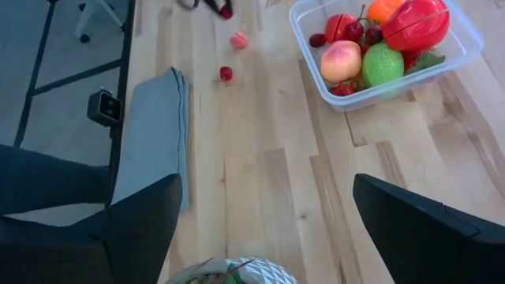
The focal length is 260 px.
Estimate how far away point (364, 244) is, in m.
0.284
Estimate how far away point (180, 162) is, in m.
0.377
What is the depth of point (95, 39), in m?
2.048
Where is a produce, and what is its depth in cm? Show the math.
Pixel: (341, 59)
Endpoints: (321, 61), (360, 61)
Size in pixels = 360 − 321 = 39 px
Real size ≈ 4.8 cm
Depth = focal length × real size / size in pixels = 260 × 4.8 / 39 = 32.0 cm
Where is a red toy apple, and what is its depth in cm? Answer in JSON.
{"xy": [416, 27], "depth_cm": 27.1}
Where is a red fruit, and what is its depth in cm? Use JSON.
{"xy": [318, 39], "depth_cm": 37.5}
